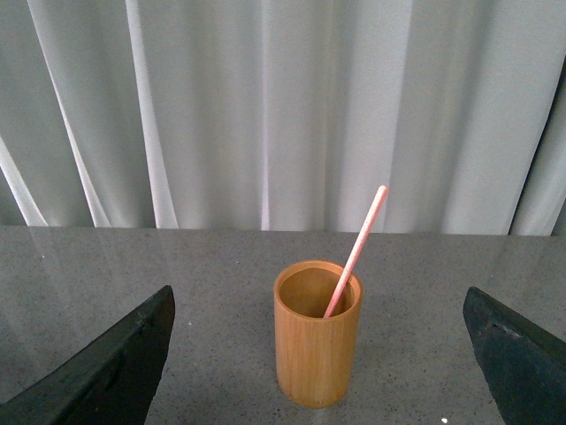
In the gripper's forward direction, the gap from the tips to the pinkish-red chopstick at [382, 192] measures 20.2 cm.
Lining my fingers up with the pinkish-red chopstick at [382, 192] takes a sideways move of 7.8 cm right.
